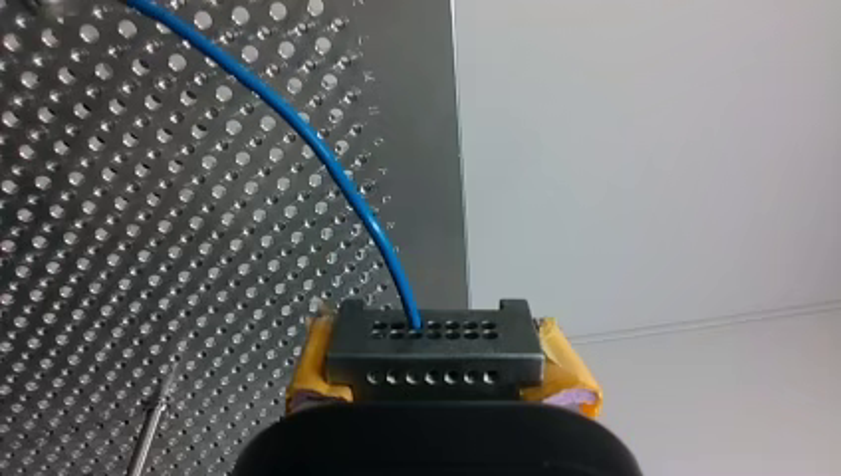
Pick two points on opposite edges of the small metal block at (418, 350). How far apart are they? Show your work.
Actual size ≈ 4.4 cm
Endpoints: (327, 352), (540, 349)
Size in the image = √((540 − 327)² + (352 − 349)²) = 213 px
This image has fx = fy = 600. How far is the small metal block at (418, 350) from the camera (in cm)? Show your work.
Distance from the camera = focal length × actual size / size in the image = 600 × 4.4 / 213 = 12.4 cm
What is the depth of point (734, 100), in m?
1.054
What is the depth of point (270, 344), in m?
0.448
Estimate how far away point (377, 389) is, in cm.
12.3
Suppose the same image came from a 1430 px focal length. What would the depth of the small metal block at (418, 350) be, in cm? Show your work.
Distance from the camera = focal length × actual size / size in the image = 1430 × 4.4 / 213 = 29.5 cm
